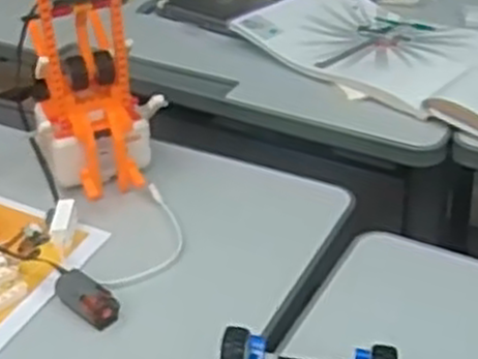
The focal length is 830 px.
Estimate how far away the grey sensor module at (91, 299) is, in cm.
59.6
